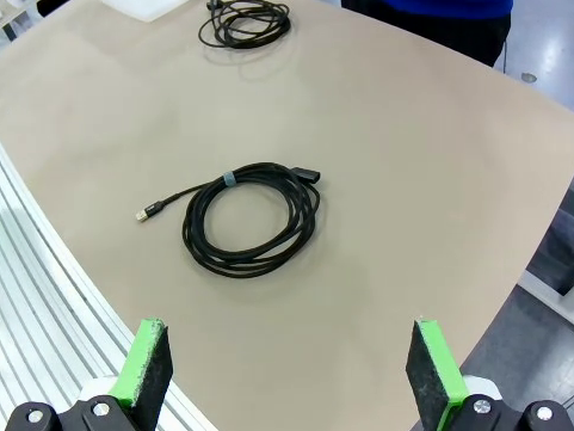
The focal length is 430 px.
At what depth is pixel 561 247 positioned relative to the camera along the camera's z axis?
1.14 meters

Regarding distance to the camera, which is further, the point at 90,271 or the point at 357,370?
the point at 90,271

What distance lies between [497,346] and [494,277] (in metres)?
0.95

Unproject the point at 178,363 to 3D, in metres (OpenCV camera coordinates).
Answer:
(-0.108, 0.148, 0.406)

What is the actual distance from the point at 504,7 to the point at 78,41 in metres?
0.89

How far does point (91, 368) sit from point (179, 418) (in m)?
0.16

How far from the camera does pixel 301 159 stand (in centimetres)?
52.6

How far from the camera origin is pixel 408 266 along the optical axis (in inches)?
16.87

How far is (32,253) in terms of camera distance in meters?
0.70

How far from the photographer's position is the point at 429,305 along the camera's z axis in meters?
0.40

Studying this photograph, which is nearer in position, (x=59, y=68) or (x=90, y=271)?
(x=90, y=271)

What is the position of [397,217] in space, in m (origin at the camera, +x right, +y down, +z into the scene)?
(0.121, 0.002, 0.461)

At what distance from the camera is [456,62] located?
58.9 cm

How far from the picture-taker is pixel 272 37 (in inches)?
26.46

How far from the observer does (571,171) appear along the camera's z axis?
459mm

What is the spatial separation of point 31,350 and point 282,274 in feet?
1.51
